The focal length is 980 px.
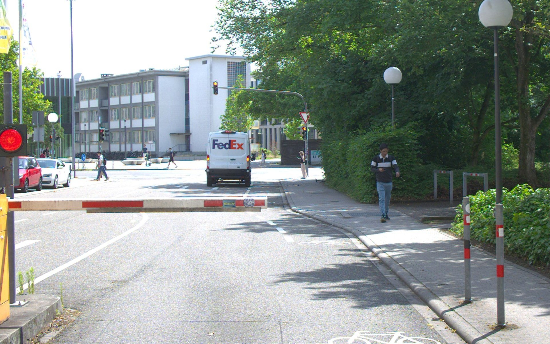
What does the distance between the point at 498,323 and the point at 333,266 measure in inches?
198

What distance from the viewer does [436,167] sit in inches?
1191

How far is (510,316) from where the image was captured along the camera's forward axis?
8.94m

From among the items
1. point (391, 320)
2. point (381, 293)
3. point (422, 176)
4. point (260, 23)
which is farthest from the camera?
point (260, 23)

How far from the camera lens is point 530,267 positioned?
12.5 meters

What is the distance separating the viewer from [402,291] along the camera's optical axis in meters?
11.1

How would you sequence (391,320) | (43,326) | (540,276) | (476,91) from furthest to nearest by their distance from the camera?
(476,91) → (540,276) → (391,320) → (43,326)

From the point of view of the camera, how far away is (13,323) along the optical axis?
315 inches

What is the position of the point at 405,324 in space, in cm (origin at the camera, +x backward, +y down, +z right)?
(-894, 141, 120)

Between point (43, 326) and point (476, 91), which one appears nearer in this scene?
point (43, 326)

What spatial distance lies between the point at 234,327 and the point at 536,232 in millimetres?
5849

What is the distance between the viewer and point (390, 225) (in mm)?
19848

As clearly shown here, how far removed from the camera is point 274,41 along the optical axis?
1808 inches

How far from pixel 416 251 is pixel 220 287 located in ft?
15.1

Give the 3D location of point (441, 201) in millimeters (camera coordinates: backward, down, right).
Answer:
(-27537, 933, 4721)

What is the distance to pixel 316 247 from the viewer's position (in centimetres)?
1614

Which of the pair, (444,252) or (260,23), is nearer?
(444,252)

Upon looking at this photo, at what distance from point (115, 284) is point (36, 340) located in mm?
3503

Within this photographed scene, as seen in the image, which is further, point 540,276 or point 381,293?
point 540,276

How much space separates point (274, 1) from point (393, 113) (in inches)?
727

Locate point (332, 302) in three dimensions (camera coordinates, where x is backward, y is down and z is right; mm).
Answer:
(-10230, 1391, 619)

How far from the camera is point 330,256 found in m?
14.8

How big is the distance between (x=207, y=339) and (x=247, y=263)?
226 inches
